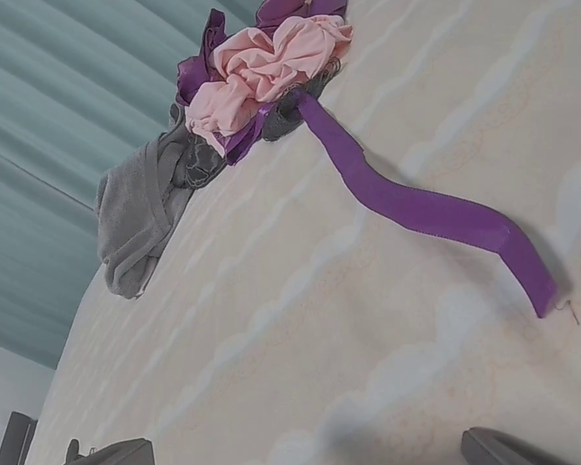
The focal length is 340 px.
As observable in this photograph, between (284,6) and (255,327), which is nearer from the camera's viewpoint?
(255,327)

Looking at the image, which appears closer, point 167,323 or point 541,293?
point 541,293

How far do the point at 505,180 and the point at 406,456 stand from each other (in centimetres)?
9.3

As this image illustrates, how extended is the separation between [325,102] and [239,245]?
13.6cm

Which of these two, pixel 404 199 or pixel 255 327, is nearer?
pixel 404 199

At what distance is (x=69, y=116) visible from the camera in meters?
1.44

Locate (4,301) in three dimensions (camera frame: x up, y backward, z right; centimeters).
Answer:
(-41.8, -190.4, -198.1)

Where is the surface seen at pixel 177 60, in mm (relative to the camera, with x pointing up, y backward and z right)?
(770, -1417, -499)

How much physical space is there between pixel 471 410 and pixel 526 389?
0.01m

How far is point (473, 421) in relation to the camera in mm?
71

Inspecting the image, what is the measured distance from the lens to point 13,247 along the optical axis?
5.666 feet

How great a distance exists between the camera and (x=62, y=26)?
1219mm

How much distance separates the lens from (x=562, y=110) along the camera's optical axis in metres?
0.10

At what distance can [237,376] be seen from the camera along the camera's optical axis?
0.17 metres

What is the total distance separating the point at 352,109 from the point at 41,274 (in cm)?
232.3

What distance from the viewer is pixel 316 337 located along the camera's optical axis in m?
0.14

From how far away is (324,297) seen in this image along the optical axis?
5.74 inches

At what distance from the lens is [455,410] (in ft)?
0.25

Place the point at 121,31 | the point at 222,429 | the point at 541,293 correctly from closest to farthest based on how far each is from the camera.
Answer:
1. the point at 541,293
2. the point at 222,429
3. the point at 121,31

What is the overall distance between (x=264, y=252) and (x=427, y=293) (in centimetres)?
12.8

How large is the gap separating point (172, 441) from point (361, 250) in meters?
0.17

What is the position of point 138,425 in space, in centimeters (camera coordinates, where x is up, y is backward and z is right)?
(-15.4, -23.7, -12.6)

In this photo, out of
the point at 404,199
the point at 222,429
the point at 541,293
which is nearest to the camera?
the point at 541,293
